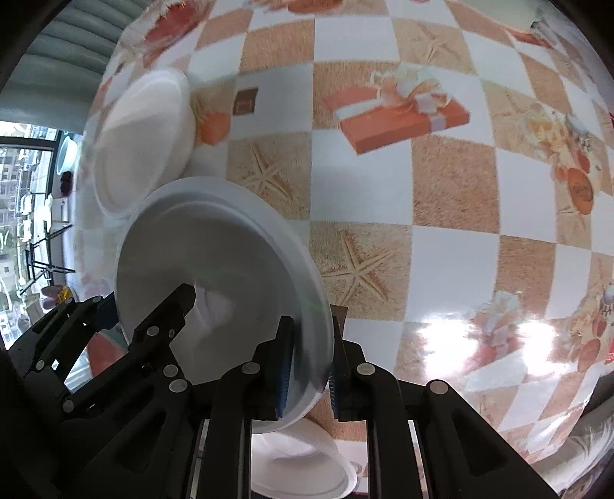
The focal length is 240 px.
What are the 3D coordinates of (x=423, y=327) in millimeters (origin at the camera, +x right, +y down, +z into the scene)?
(83, 47, 153)

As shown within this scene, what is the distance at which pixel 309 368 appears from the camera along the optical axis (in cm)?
9.2

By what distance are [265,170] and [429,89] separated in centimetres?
14.5

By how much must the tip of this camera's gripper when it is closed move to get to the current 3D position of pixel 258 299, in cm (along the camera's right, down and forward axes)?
(-3.1, -1.4, 0.6)

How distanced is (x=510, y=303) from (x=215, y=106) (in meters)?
0.299

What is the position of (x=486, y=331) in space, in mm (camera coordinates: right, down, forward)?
(138, 54, 141)

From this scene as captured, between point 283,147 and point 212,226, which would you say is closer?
point 212,226

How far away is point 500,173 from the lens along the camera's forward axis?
12.4 centimetres

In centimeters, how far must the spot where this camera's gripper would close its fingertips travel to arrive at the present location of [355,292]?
4.7

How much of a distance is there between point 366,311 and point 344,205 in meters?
0.075

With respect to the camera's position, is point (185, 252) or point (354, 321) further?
point (354, 321)

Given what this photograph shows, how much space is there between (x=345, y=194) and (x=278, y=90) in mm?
106

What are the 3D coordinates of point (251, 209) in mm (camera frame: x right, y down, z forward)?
(-24, -22, 93)

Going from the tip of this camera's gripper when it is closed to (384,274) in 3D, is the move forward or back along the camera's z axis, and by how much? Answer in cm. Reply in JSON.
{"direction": "forward", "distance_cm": 2.6}

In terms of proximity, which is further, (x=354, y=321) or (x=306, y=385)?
(x=354, y=321)

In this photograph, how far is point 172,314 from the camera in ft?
0.340

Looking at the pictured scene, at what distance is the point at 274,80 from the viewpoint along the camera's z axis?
0.153 m

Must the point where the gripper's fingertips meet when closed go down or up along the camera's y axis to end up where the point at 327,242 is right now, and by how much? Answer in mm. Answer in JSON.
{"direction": "up", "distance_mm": 50}

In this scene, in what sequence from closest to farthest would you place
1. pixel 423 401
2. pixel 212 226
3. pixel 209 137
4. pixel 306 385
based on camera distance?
pixel 423 401 → pixel 306 385 → pixel 212 226 → pixel 209 137

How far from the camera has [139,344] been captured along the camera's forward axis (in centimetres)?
7.9

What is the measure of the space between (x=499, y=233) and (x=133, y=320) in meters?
0.258

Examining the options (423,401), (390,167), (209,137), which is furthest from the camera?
(209,137)

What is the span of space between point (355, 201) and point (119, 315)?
0.172 m

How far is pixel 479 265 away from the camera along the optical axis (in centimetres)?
13.8

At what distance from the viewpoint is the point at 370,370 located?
0.073 m

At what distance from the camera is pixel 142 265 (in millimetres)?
121

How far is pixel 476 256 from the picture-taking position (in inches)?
5.42
